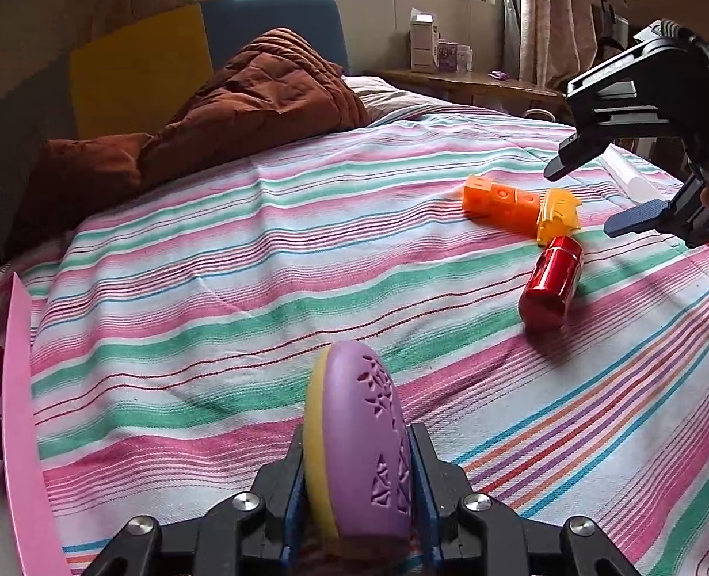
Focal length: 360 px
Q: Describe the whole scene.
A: A bed covered in a white sheet with pink, green, blue and red stripes fills most of the view, with a rumpled brown quilt towards the back. A black gripper in the foreground holds a purple and yellow object, while orange, yellow and shiny red items lie on the bed near a second black gripper. Behind the bed are a wooden table with some boxes on it and a curtain.
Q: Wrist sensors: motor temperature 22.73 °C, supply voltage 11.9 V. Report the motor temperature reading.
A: The motor temperature is 22.73 °C.
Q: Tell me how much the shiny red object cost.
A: I can't tell its price from the photo.
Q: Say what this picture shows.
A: A black gripper holds a purple and yellow rounded object over a bed with a striped cover, with a few small colourful items and another black gripper nearby.
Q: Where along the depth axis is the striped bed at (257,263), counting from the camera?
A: ~0.213 m.
